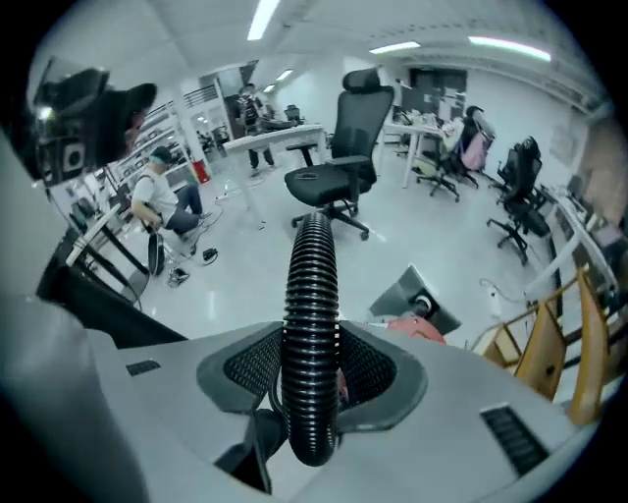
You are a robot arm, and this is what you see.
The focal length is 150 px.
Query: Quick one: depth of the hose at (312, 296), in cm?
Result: 10.3cm
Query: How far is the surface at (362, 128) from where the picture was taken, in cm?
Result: 75.4cm
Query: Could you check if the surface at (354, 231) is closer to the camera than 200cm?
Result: Yes
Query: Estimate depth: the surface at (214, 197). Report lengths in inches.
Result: 83.7in
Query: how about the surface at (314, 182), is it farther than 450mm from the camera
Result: Yes
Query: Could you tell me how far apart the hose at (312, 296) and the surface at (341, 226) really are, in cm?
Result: 125.4cm
